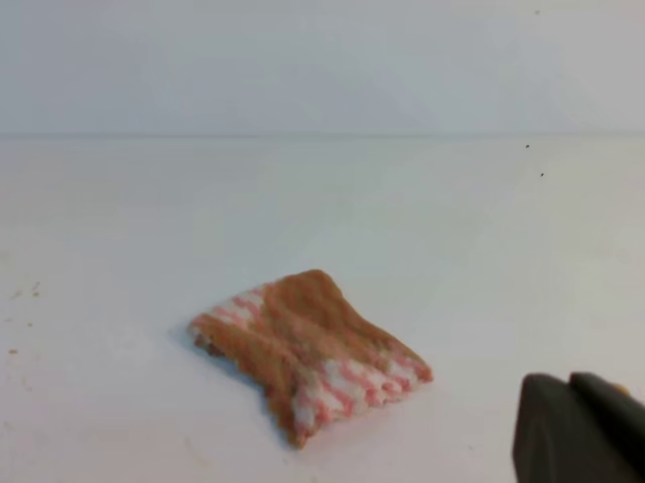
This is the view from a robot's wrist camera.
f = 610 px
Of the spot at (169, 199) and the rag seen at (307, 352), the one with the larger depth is the spot at (169, 199).
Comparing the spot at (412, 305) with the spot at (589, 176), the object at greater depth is the spot at (589, 176).
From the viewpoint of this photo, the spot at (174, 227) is eighteen inches away.
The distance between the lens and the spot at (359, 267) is seventeen inches.
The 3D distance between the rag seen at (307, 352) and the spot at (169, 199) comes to eight inches.
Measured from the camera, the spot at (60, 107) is twenty-two inches away.
